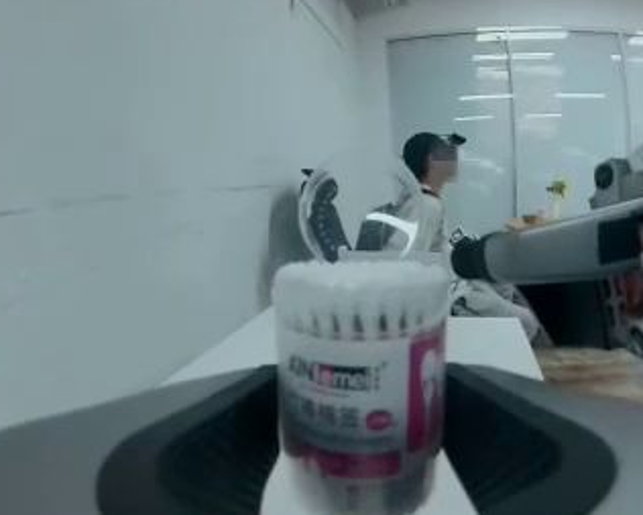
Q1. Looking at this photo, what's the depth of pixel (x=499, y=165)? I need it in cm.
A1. About 231 cm from the camera.

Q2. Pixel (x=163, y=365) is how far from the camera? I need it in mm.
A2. It's 812 mm away.

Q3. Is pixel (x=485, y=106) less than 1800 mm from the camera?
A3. No.

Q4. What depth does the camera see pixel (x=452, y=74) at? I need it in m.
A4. I'd say 2.24 m.

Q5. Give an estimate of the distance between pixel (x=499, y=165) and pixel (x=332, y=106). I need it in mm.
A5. Around 1549 mm.

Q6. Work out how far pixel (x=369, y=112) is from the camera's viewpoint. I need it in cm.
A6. Estimated at 253 cm.

